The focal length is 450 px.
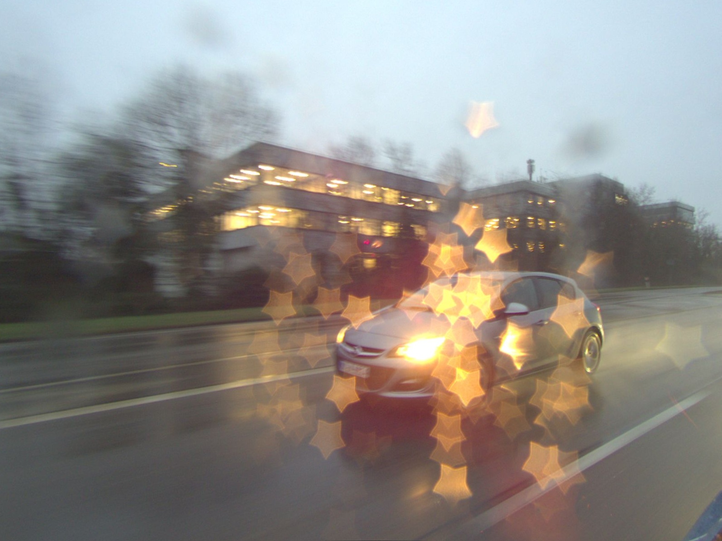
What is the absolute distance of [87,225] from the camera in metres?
16.9

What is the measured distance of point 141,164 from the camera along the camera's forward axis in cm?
1673

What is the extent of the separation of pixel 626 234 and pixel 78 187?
42568 millimetres

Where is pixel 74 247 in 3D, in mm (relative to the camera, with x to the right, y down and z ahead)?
(-12917, -1006, 20857)

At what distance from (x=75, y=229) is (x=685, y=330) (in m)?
21.1

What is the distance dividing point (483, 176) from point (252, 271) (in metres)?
20.5

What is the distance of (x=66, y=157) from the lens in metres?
17.5

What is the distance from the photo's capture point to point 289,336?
1002 centimetres

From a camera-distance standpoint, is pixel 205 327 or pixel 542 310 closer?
pixel 542 310

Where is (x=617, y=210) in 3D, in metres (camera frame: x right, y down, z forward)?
(24.48, -5.51, 41.87)

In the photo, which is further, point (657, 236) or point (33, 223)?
point (657, 236)

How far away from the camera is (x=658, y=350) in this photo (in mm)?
7817

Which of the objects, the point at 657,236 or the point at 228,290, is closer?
the point at 228,290

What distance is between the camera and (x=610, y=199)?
138 feet

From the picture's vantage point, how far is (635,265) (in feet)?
168

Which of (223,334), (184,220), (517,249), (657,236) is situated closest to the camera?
(223,334)

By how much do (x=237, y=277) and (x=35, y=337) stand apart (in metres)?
10.9

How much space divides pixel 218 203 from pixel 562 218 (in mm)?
30773

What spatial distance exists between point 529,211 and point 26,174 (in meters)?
29.5

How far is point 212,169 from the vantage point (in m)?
21.9

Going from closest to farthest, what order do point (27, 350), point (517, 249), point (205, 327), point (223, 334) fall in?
point (27, 350) < point (223, 334) < point (205, 327) < point (517, 249)

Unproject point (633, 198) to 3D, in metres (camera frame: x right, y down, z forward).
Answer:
(27.81, -7.12, 44.73)

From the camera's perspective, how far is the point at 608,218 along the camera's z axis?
42.2 m
